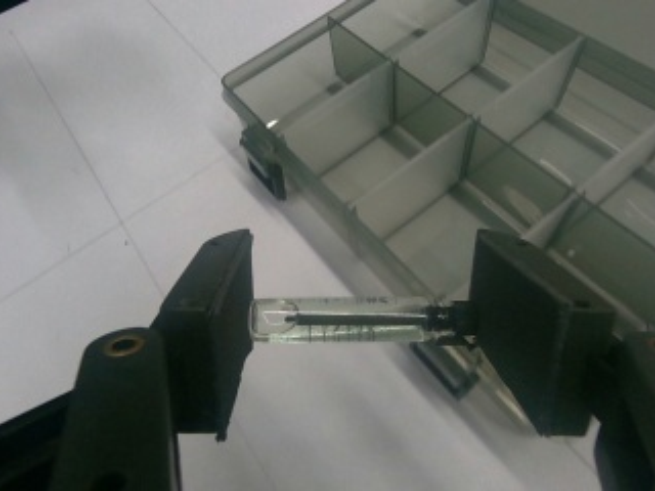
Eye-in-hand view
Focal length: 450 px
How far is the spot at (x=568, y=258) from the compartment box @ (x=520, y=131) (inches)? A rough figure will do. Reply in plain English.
approx 3 in
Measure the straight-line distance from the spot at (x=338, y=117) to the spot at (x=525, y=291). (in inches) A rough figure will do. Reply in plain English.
approx 6 in
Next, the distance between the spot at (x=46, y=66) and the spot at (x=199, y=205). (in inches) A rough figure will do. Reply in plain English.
Approximately 7 in.
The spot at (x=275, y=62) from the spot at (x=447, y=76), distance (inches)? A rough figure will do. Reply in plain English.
~4 in
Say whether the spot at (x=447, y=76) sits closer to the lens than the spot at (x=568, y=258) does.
no
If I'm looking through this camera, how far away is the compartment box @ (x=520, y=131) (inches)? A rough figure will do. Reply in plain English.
About 9 in.
